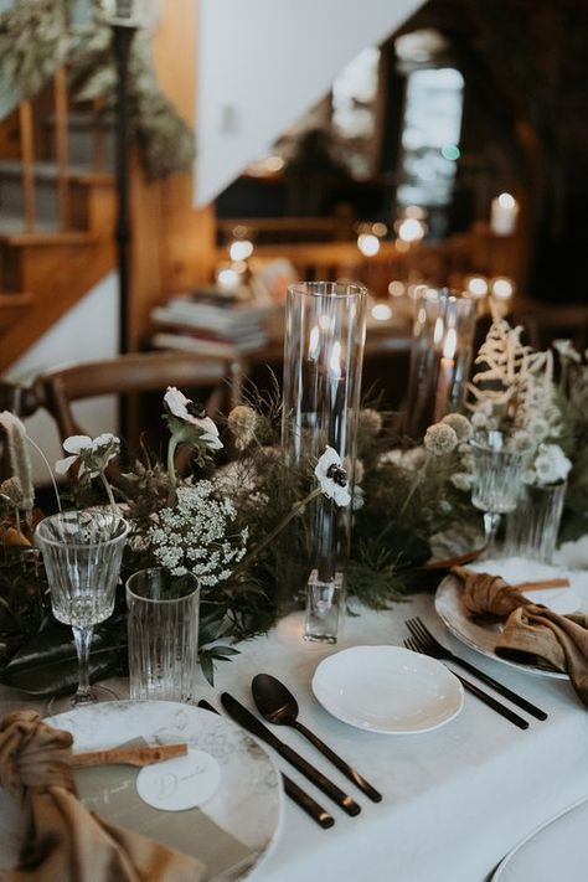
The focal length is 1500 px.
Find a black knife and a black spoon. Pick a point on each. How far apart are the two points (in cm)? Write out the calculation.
Black knife: at (288, 753), depth: about 126.6 cm
Black spoon: at (288, 716), depth: about 131.2 cm
Difference across the image: about 2.3 cm
Depth difference = 131.2 - 126.6 = 4.6 cm
Straight-line distance = sqrt(difference across the image^2 + depth difference^2) = sqrt(2.3^2 + 4.6^2) = 5.1 cm
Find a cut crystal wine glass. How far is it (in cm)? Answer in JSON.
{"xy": [82, 578], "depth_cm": 127.4}
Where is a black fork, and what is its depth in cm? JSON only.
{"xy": [448, 655], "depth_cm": 144.0}
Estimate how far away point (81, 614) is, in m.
1.286
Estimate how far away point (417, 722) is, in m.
1.312
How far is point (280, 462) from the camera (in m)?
1.480
